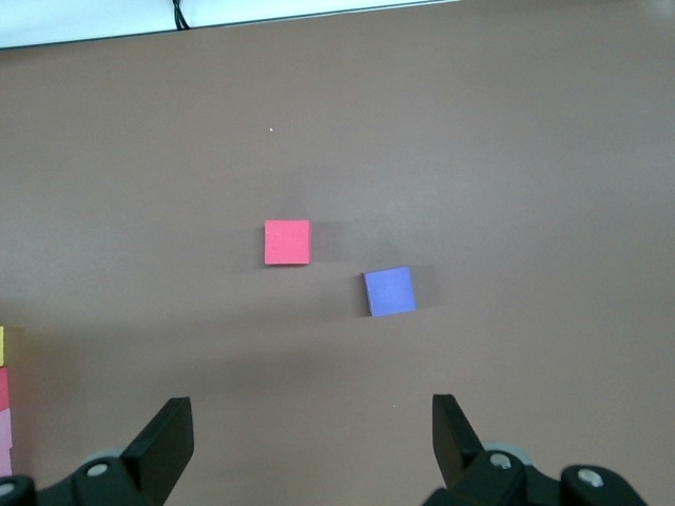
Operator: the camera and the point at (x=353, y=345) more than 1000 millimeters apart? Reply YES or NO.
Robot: NO
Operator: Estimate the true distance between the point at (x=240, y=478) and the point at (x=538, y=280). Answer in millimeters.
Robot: Just about 536 millimeters.
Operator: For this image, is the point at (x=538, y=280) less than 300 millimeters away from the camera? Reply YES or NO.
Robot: NO
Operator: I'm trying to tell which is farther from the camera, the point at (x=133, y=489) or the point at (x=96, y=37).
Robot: The point at (x=96, y=37).
